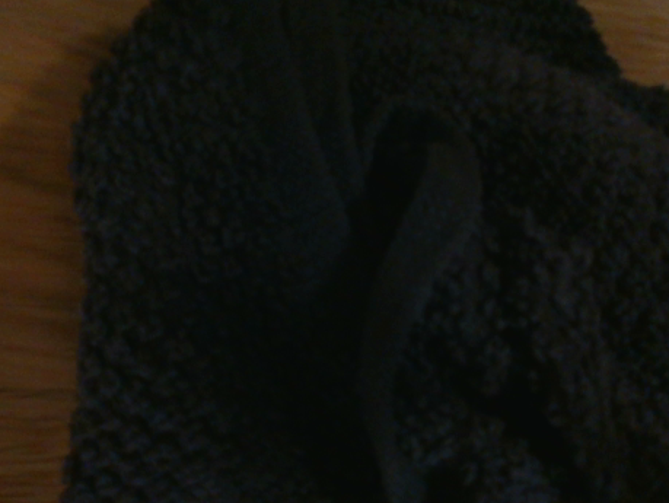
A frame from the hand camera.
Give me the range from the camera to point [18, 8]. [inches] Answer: 5.9 inches.
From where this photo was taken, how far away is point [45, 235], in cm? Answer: Depth: 15.6 centimetres.
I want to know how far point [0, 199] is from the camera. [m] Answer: That's 0.154 metres.
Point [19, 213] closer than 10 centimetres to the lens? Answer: No
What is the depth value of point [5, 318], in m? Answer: Around 0.157 metres.
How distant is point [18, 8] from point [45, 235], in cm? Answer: They're about 3.8 centimetres apart.
